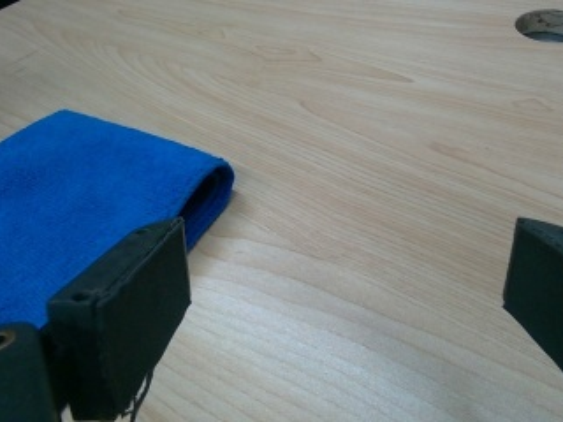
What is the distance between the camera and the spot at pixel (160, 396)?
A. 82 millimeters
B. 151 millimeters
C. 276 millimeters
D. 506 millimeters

B

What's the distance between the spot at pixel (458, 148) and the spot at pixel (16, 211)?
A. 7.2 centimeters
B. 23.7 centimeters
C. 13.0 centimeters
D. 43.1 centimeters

B

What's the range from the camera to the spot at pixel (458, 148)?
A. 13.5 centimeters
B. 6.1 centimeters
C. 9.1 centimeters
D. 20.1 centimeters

D

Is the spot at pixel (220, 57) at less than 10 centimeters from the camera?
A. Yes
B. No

B

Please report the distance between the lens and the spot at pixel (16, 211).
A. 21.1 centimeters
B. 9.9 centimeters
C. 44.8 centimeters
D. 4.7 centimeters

A

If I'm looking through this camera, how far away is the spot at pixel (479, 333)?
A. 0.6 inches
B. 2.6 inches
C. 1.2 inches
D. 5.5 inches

D

